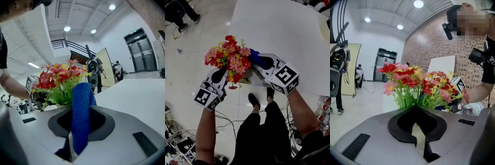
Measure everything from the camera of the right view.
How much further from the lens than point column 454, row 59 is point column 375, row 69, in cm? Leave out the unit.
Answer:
290
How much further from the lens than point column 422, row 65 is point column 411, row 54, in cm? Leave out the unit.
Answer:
94
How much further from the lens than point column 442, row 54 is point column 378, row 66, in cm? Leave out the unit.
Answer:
263
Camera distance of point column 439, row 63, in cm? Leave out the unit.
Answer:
140
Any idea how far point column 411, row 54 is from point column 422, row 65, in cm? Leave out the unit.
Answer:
157
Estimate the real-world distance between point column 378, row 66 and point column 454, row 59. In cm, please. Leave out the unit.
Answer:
535
